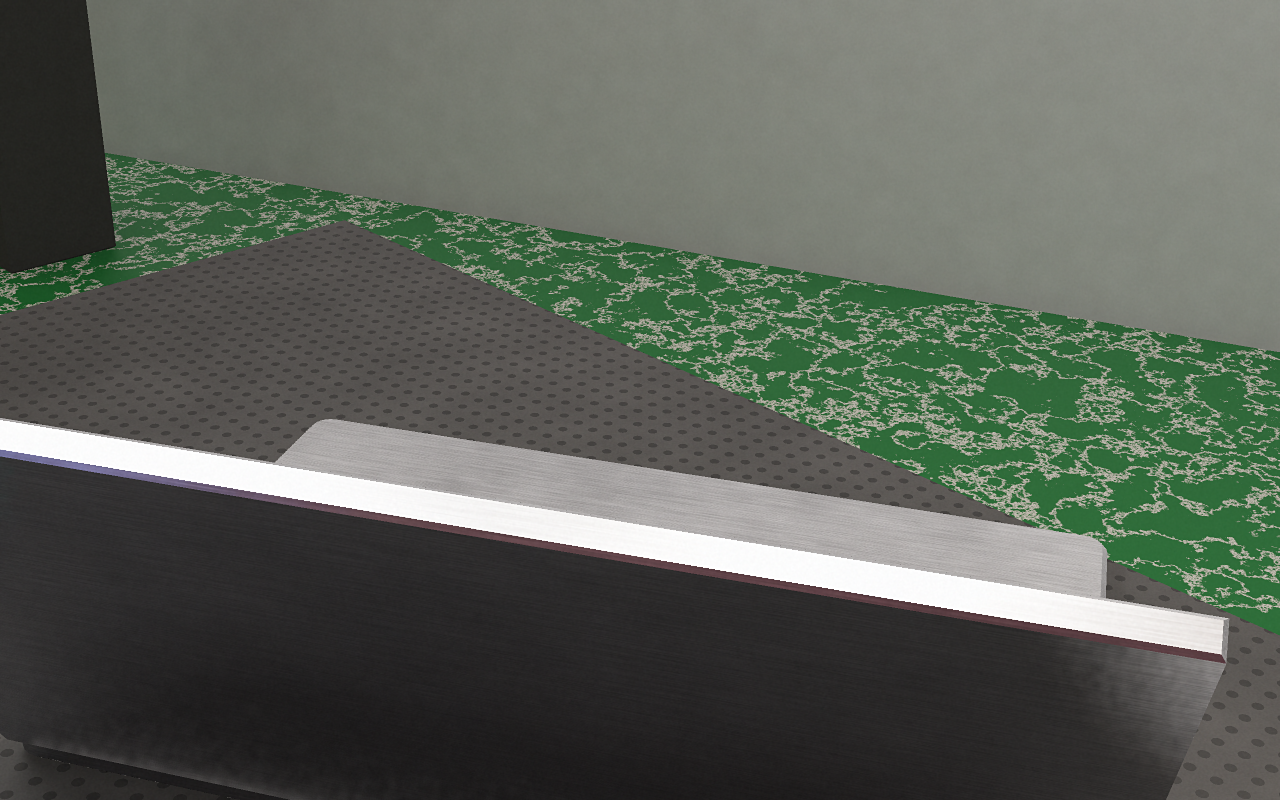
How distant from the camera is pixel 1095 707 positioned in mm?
287

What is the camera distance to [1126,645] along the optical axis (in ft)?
0.87

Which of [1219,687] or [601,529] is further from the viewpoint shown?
[1219,687]

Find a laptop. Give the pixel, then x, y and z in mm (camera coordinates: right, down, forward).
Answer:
[561,632], at (-15, 45, 318)

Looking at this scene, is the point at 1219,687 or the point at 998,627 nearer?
the point at 998,627

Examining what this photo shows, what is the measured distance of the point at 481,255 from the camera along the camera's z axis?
300.1cm

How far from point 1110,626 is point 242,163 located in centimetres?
324.5

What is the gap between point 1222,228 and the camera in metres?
2.66

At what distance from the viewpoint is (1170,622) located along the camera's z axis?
0.27 meters

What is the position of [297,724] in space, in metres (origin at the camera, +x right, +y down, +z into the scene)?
(-0.085, 0.081, 0.410)

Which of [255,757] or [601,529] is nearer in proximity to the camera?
[601,529]

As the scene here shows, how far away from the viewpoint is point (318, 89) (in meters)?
3.21

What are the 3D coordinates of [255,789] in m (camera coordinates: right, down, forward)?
(-0.110, 0.112, 0.474)

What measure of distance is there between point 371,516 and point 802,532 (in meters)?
0.33

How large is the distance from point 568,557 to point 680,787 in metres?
0.11

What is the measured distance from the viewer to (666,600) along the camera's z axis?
0.962 ft

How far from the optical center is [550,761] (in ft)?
1.27

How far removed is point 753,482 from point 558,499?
0.09 m
